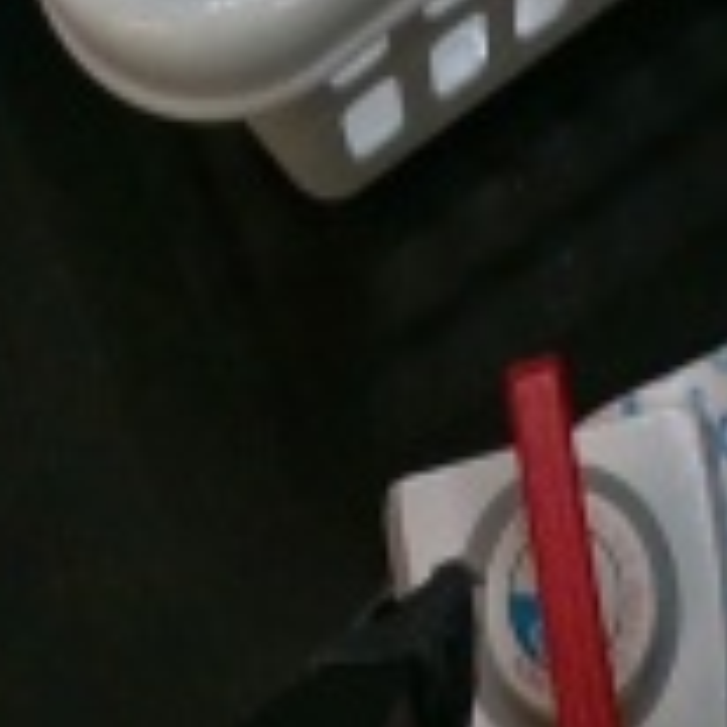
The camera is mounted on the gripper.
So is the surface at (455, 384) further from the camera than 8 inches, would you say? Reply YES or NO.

YES

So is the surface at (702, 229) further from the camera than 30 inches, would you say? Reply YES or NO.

NO

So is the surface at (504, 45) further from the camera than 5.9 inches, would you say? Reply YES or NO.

YES

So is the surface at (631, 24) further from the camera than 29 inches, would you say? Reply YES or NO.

NO

